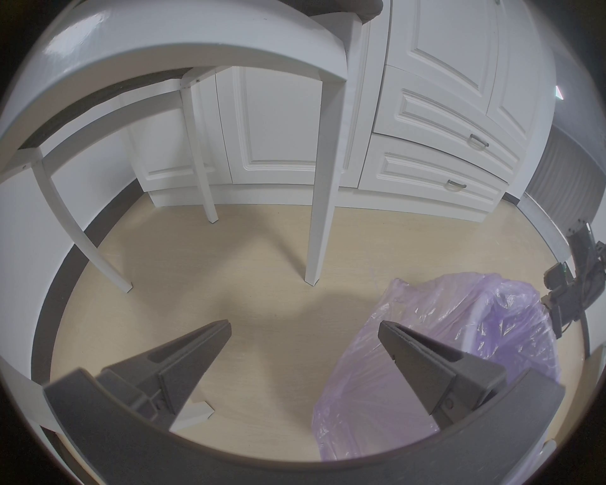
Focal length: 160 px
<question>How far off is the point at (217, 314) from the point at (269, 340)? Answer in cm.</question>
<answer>~12.1 centimeters</answer>
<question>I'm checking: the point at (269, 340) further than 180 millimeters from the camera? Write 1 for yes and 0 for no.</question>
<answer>1</answer>
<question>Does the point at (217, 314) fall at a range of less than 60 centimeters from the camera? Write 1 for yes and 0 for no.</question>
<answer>1</answer>
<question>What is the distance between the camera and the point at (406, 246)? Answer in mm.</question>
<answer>~457 millimeters</answer>
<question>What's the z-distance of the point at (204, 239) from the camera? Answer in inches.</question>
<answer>~17.3 inches</answer>
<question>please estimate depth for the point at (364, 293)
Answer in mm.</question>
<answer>~350 millimeters</answer>
